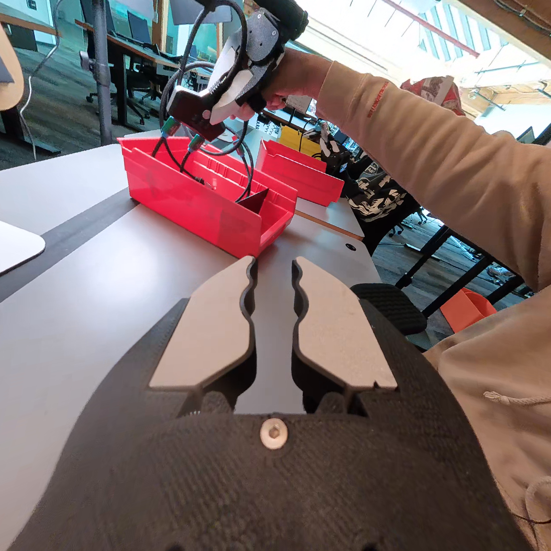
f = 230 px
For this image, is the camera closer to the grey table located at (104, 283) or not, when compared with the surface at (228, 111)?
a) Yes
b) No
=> a) Yes
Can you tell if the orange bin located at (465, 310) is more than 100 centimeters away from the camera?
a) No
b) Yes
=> b) Yes
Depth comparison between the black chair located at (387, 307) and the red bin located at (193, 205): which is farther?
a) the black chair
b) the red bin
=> a) the black chair
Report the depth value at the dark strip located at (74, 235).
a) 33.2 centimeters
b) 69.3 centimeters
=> a) 33.2 centimeters
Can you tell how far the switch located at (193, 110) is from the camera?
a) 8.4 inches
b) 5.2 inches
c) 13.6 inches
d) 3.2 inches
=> c) 13.6 inches
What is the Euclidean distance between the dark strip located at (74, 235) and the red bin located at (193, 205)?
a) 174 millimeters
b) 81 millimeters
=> a) 174 millimeters
